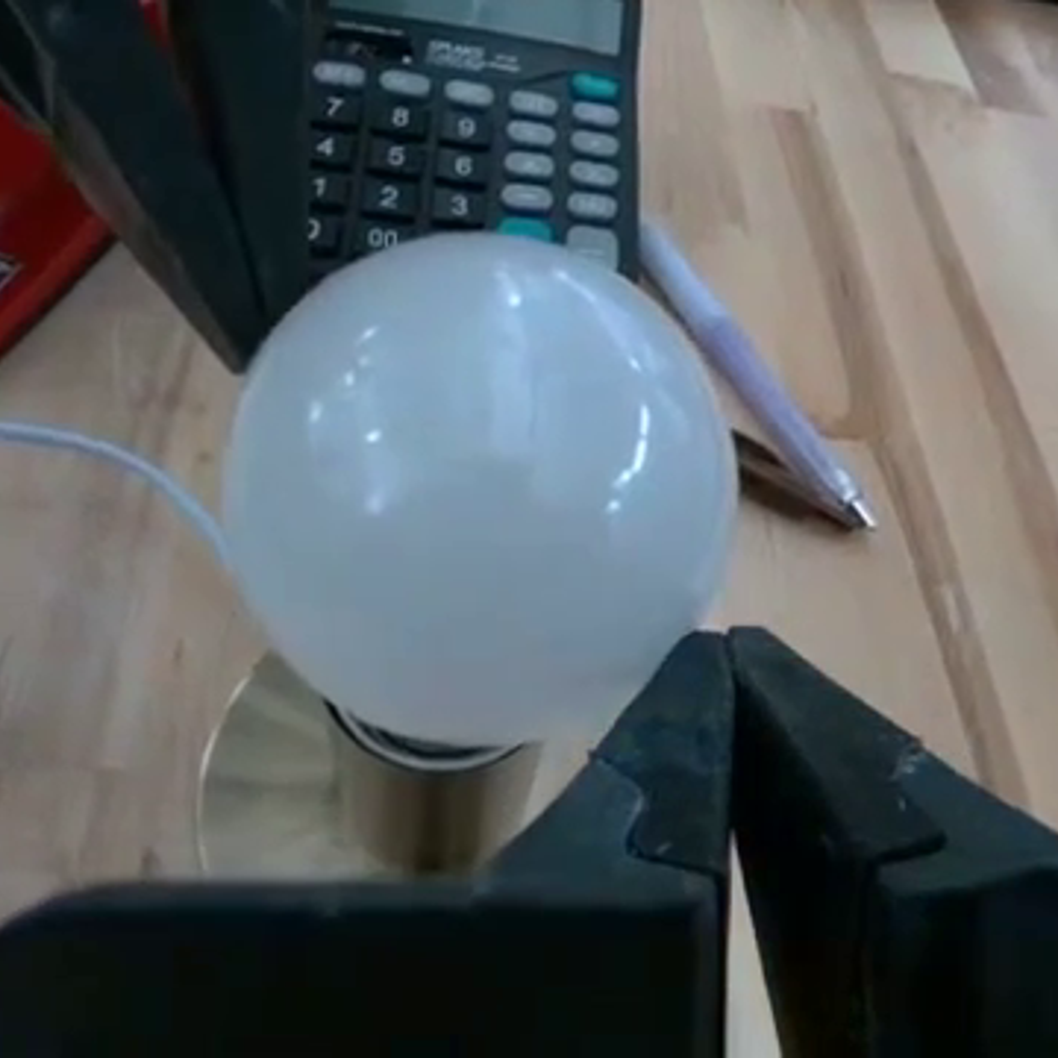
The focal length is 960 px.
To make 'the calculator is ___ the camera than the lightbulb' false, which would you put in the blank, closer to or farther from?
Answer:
Closer to.
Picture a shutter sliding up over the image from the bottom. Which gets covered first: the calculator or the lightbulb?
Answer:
The lightbulb.
